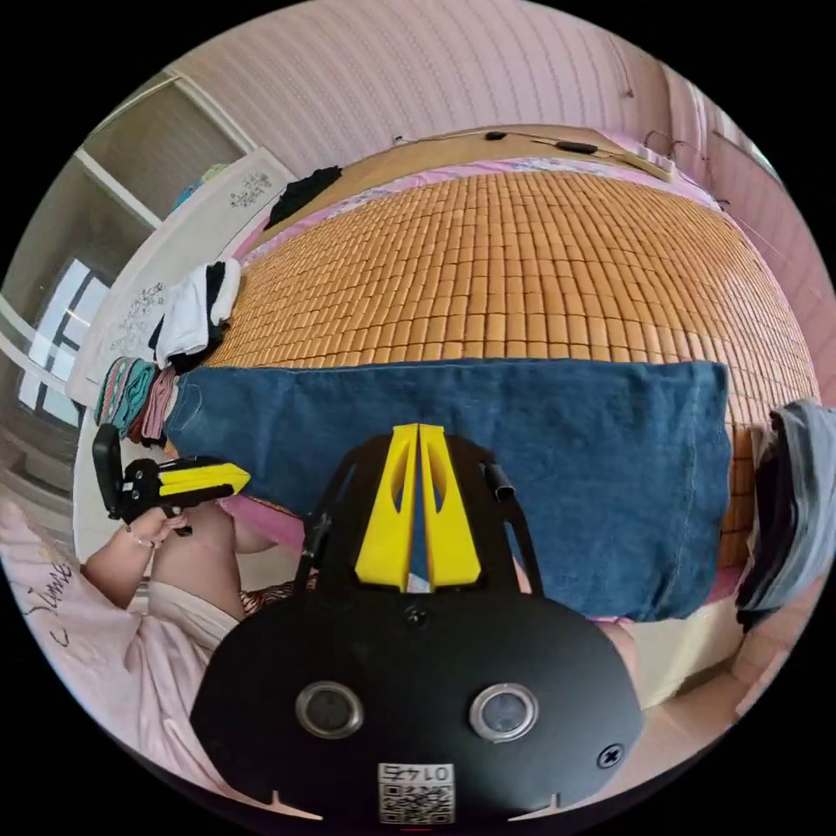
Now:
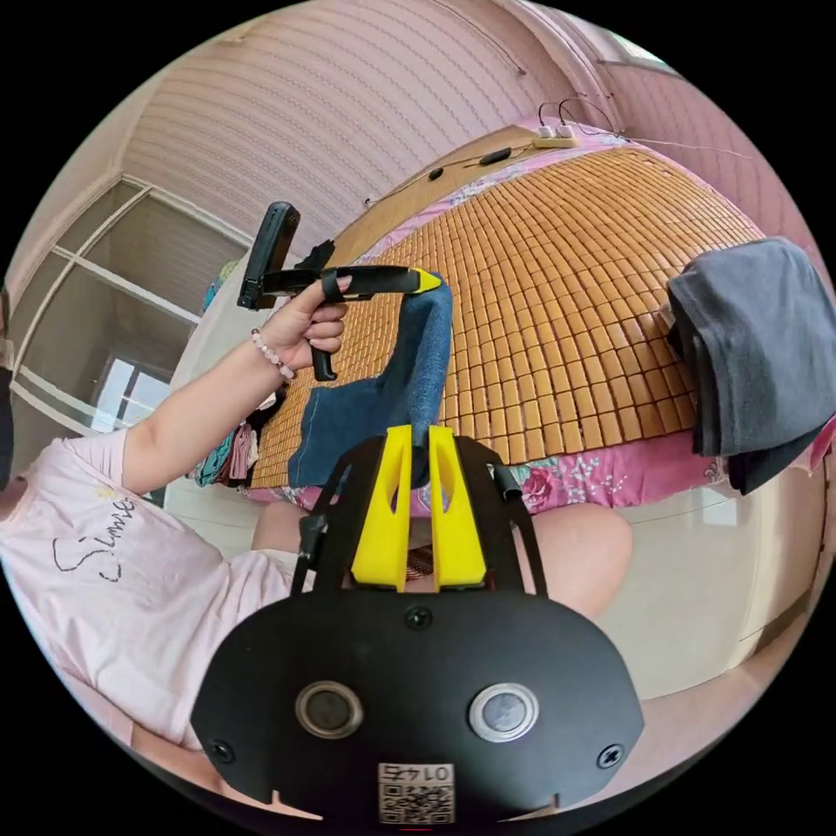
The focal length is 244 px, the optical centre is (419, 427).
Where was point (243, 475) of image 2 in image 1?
[156, 434]
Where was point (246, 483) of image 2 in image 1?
[159, 444]
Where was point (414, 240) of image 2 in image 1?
[453, 187]
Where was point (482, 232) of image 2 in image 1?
[561, 212]
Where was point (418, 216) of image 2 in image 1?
[463, 166]
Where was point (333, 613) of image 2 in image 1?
on the gripper
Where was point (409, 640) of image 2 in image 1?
on the gripper
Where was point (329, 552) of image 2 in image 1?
on the gripper
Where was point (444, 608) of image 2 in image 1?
on the gripper
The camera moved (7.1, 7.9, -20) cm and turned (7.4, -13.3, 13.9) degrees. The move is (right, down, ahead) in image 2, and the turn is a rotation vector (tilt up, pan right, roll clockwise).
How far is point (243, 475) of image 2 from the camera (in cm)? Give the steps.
Same point in image 1: (156, 434)
Lens distortion: too large to triangulate
Depth: about 93.6 cm
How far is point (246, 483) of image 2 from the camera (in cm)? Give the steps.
Same point in image 1: (159, 444)
Lens distortion: too large to triangulate
Depth: about 98.2 cm
